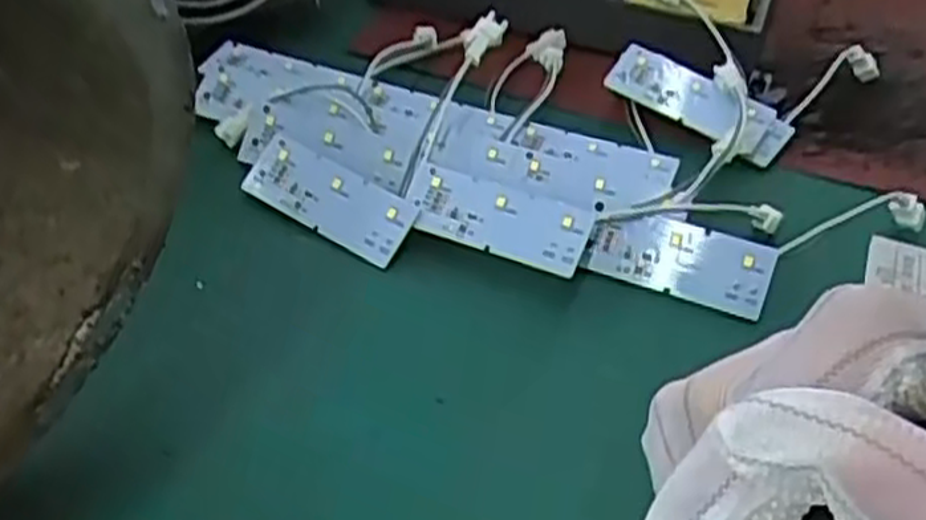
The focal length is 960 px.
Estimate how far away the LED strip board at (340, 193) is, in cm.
34.0
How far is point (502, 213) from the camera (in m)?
0.32
